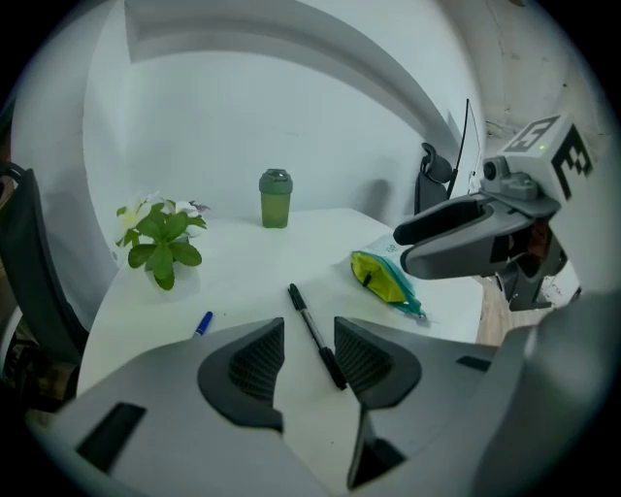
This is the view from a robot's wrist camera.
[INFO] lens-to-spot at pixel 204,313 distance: 15.7 cm.
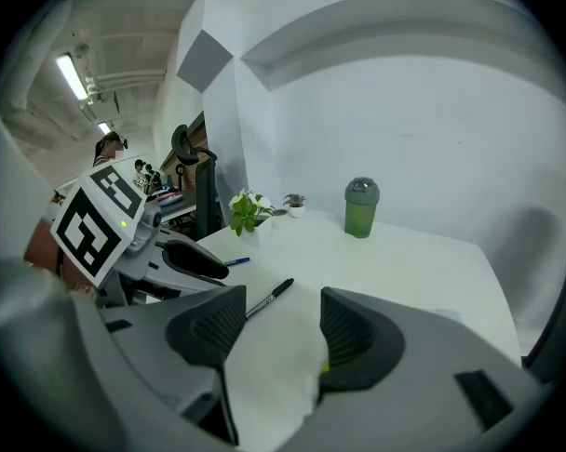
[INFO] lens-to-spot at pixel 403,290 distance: 19.0 cm.
